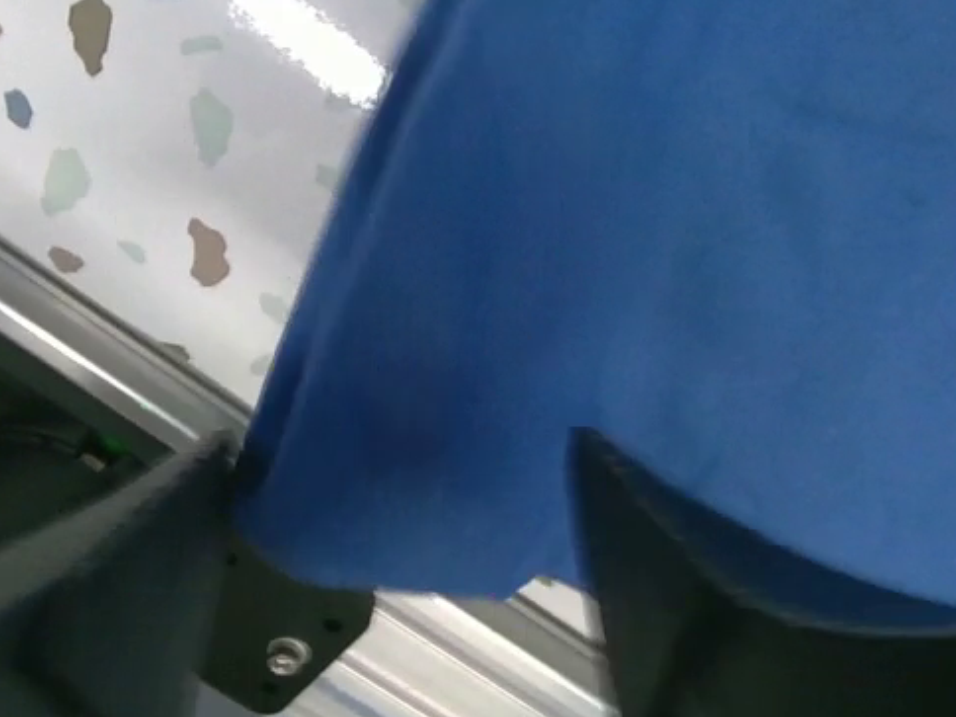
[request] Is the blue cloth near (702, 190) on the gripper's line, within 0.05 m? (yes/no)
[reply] no
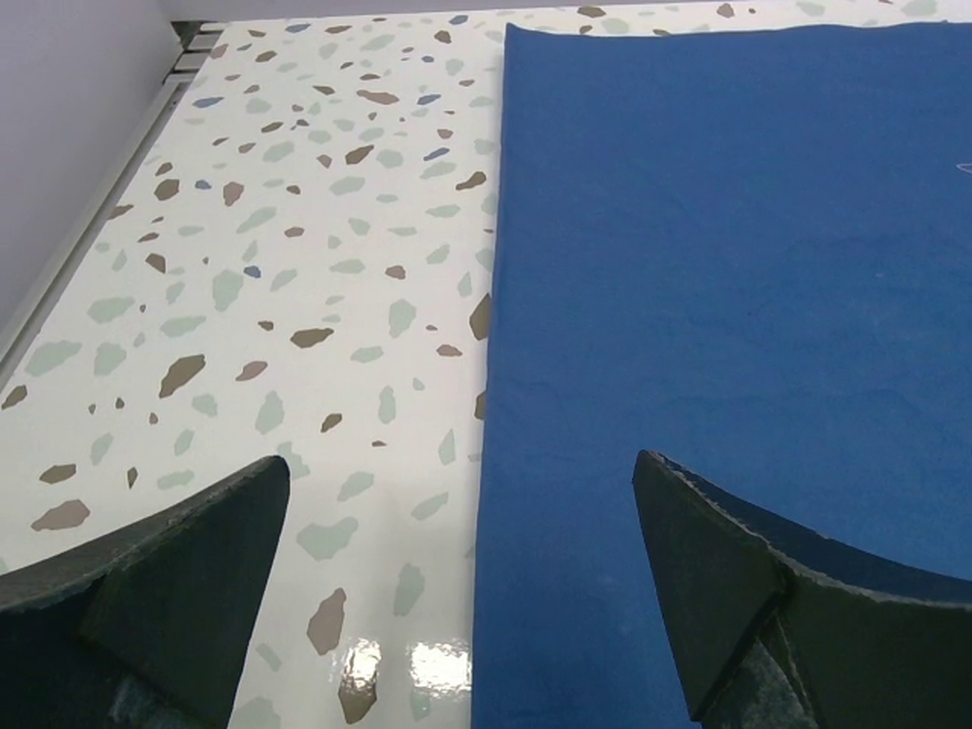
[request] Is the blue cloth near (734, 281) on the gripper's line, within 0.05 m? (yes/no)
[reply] no
